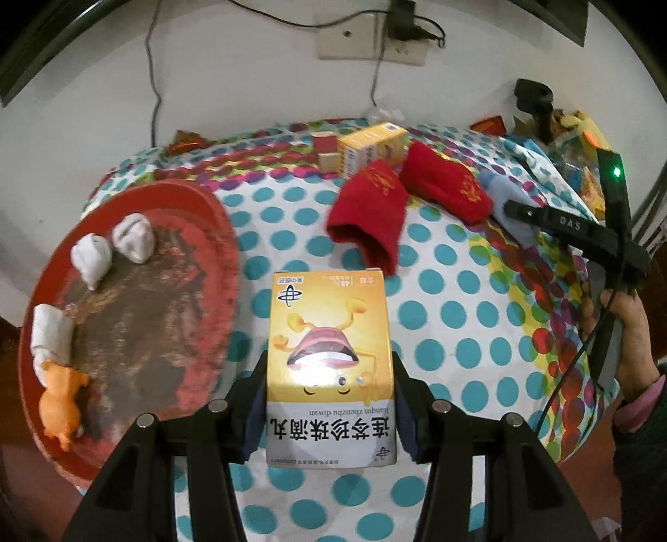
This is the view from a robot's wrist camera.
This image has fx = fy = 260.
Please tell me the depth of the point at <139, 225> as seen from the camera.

approx. 20 centimeters

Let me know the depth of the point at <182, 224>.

approx. 24 centimeters

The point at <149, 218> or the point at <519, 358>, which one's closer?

the point at <519, 358>

